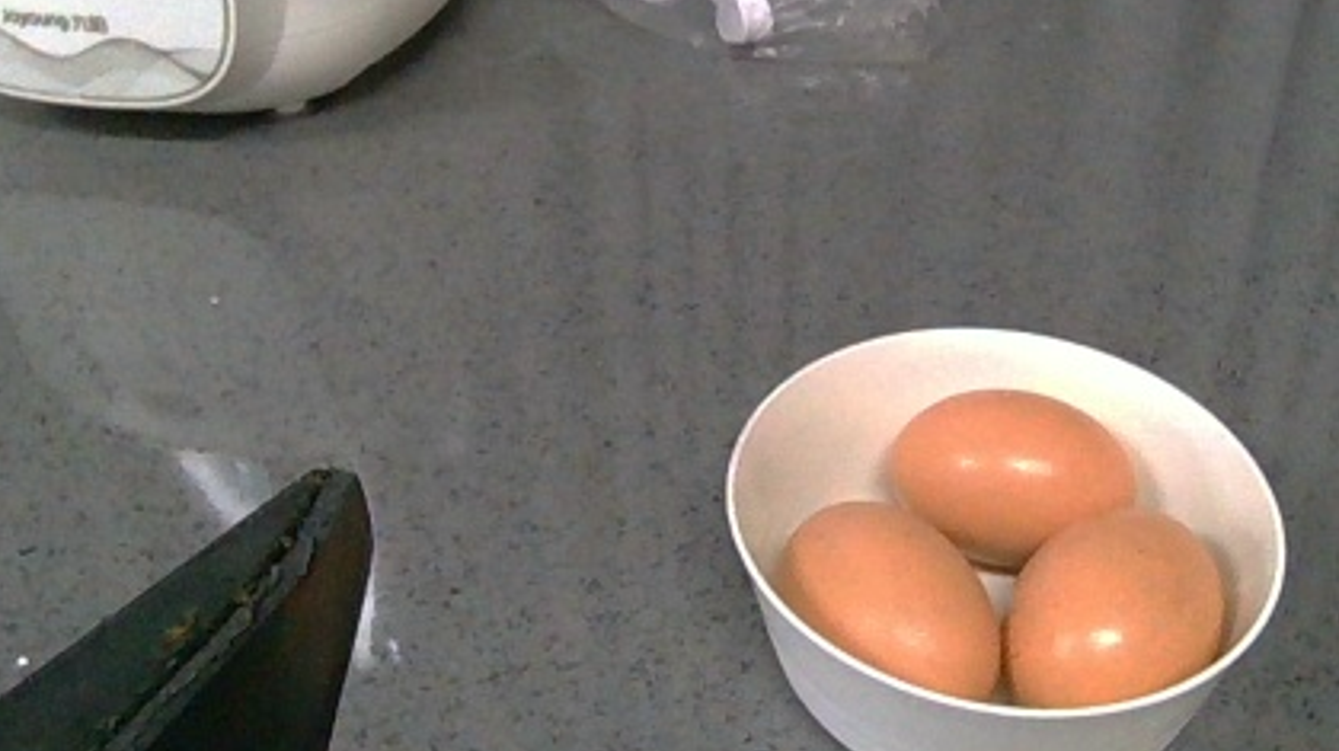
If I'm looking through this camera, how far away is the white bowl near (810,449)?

0.30 metres

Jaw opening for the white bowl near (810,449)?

0.11 metres

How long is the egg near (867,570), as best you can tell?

0.05 metres

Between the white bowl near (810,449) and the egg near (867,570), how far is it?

0.05 metres

